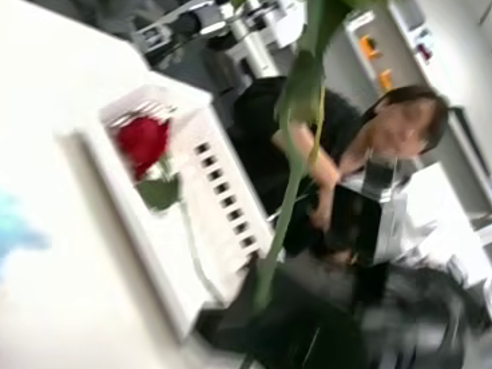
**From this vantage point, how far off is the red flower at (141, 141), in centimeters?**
71.5 cm.

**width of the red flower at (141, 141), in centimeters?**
7.0 cm.

